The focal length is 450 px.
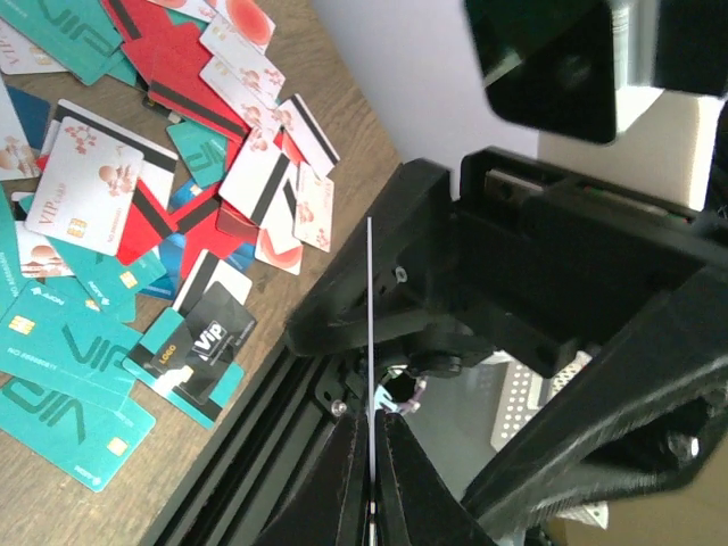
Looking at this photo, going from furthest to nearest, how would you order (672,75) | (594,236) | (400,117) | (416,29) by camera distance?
(400,117) > (416,29) > (594,236) > (672,75)

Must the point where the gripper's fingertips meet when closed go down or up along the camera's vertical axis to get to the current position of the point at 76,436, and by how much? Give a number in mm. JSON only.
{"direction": "down", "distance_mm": 65}

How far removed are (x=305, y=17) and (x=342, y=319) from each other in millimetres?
490

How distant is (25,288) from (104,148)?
111mm

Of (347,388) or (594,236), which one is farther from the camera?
(347,388)

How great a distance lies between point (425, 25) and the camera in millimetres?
545

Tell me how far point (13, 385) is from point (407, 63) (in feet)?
1.778

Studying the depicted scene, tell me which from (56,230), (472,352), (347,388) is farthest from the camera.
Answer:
(347,388)

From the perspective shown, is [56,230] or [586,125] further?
[56,230]

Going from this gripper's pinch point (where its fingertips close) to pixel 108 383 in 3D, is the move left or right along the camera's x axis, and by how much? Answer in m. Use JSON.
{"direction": "left", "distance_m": 0.173}

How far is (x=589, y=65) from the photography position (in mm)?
98

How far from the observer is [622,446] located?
0.120 meters

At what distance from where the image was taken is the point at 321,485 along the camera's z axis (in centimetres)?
6.3

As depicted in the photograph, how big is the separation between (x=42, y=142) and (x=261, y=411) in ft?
0.837

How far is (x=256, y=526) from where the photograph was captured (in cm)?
35.5

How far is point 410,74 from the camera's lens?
594 mm

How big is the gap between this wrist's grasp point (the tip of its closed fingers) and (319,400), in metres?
0.337

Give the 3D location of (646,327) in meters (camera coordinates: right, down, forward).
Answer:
(0.060, 0.011, 0.096)

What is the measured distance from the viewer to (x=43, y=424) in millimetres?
264

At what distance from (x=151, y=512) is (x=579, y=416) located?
12.29 inches

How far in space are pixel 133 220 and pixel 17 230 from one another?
0.070 m

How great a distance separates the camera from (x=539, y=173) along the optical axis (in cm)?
14.9

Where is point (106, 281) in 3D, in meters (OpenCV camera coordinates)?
(-0.179, 0.003, 0.302)

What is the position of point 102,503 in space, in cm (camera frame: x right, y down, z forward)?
(-16.8, 14.3, 27.9)

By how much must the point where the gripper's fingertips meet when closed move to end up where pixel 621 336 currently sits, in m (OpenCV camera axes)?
(0.055, -0.022, 0.002)

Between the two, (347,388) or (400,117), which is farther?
(400,117)

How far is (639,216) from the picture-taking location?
0.120 m
